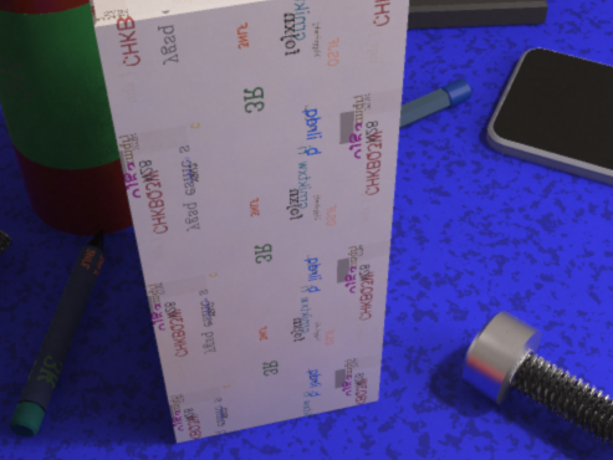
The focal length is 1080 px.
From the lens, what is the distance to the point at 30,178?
43.4 cm

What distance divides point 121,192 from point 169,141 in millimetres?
166

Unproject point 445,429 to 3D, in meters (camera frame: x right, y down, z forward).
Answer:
(0.050, 0.072, 0.387)

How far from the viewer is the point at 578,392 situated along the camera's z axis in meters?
0.373

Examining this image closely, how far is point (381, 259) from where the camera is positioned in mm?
331

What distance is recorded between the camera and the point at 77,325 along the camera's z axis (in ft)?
1.352

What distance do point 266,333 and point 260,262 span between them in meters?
0.036

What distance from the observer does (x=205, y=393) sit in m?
0.364

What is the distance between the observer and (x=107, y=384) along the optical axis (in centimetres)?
40.1

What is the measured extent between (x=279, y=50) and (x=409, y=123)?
23.2 centimetres

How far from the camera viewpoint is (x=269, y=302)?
13.17 inches

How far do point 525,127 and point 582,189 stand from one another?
0.038 metres

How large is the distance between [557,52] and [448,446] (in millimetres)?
215

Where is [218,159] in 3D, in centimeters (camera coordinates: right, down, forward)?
(-2.3, -1.8, 28.3)

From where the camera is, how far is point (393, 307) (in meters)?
0.423

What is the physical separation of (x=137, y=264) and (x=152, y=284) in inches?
4.96

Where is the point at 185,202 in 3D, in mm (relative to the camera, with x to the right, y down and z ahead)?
(-33, -8, 292)

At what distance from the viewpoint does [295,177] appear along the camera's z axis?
0.967ft
